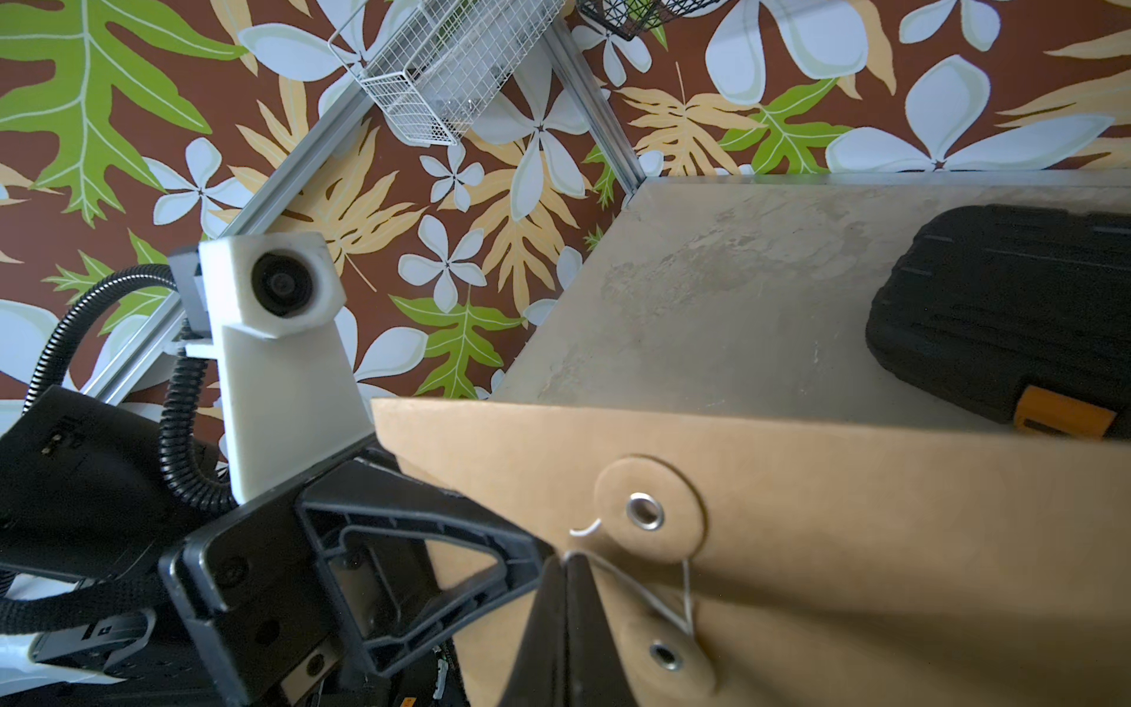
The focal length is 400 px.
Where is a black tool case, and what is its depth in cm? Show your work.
Pixel: (1003, 300)
Endpoints: (995, 420), (1012, 206)
Span in the image = sqrt((1012 - 995)^2 + (420 - 206)^2) = 215 px
Physical span ≈ 15.8 cm
Depth = focal length * physical span / span in the image = 400 * 15.8 / 215 = 29.4 cm
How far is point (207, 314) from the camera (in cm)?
13.2
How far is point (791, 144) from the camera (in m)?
0.549
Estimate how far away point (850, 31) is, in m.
0.405
